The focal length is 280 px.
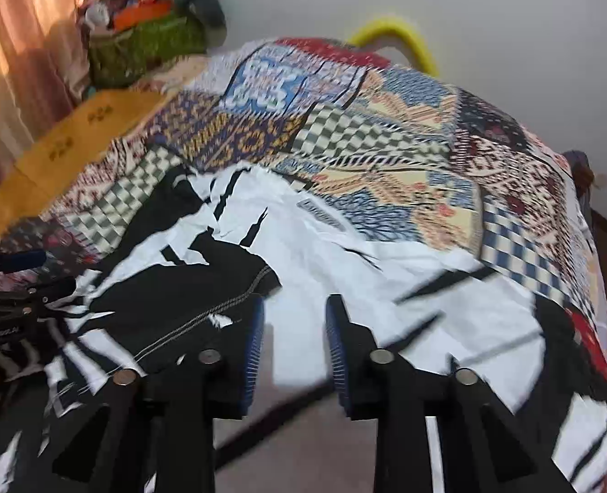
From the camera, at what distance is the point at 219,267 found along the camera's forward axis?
18.1 centimetres

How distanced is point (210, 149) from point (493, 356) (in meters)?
0.414

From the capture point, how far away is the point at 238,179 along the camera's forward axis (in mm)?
249

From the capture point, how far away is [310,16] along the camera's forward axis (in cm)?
95.5

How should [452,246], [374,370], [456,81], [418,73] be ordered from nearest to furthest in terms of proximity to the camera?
[374,370]
[452,246]
[418,73]
[456,81]

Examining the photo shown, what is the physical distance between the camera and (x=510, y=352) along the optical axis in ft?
0.424

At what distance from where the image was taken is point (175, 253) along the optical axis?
19.5 cm

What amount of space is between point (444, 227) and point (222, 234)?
0.176 m

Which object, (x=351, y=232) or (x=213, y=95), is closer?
(x=351, y=232)

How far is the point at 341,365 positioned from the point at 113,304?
0.554 ft

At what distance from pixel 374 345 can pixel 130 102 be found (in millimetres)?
734

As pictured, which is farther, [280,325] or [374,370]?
[280,325]

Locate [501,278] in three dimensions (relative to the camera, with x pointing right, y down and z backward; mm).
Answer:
(132, 22, -153)

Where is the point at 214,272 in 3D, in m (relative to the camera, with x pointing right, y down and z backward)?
(-0.059, 0.017, -0.179)

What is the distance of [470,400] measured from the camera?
5.6 cm

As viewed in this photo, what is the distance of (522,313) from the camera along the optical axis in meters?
0.139

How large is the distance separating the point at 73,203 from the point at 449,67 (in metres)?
1.327

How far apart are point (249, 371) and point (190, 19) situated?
1618mm

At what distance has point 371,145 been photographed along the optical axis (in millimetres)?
343

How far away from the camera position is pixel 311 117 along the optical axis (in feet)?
1.174

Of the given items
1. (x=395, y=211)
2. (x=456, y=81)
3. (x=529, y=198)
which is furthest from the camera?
(x=456, y=81)

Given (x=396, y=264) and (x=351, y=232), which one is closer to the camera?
(x=396, y=264)

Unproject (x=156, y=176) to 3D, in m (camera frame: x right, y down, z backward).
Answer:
(-0.209, -0.099, -0.354)
